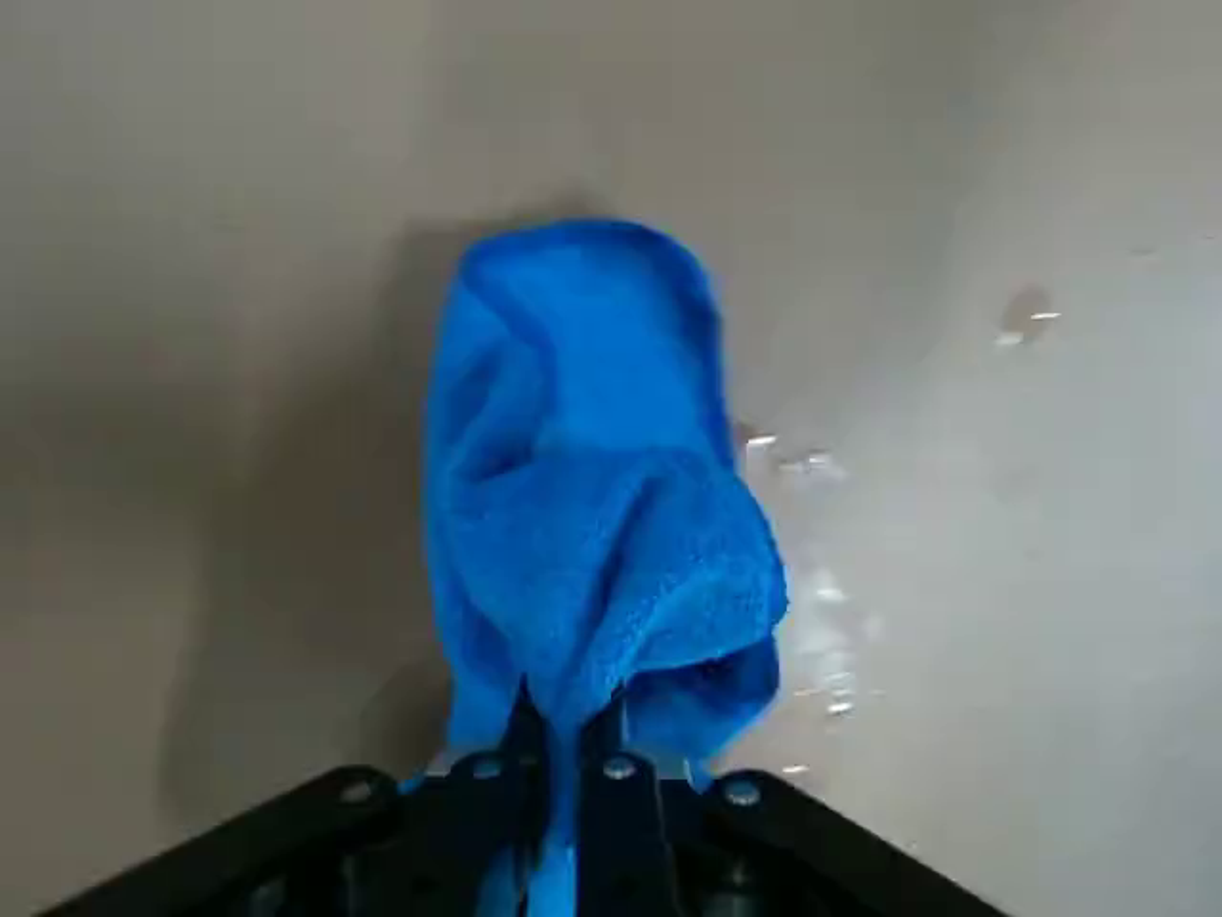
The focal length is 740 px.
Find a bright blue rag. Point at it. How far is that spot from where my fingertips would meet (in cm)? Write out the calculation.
Where the fingertips would meet: at (575, 709), depth ≈ 15.6 cm
Bright blue rag: at (604, 558), depth ≈ 13.7 cm
Ahead = object depth − fingertip depth = 13.7 − 15.6 = -1.9 cm
Right of the fingertips ≈ 0.6 cm
Down from the fingertips ≈ -3.4 cm
Straight-line distance = √(ahead² + right² + down²) = √((-1.9)² + 0.6² + (-3.4)²) = 3.9 cm
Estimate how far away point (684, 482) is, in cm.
14.6
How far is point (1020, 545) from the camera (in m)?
0.250
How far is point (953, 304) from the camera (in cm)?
21.7
